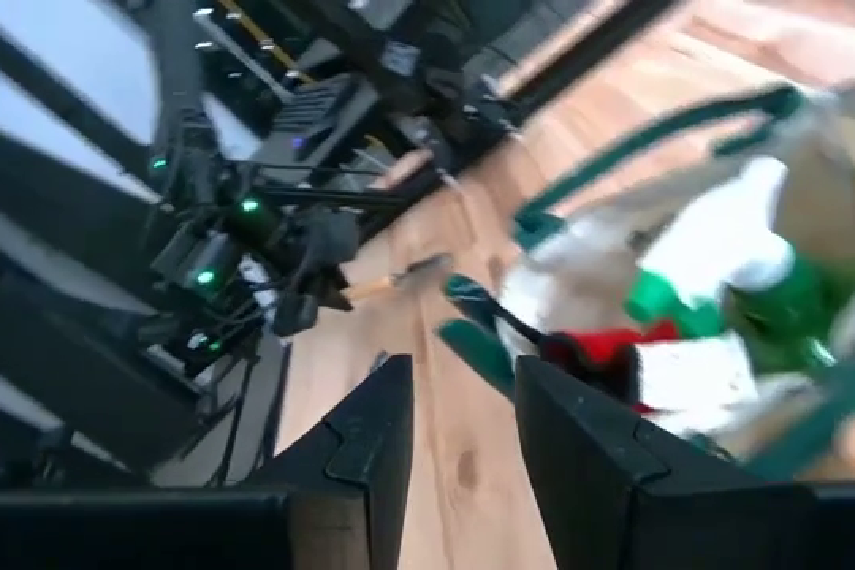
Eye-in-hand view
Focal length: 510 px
vertical distance from gripper axis to the bag located at column 847, row 219 (tool frame)?

Up: 5mm

Would the gripper have to move left or right to meet the bag located at column 847, row 219?

Right

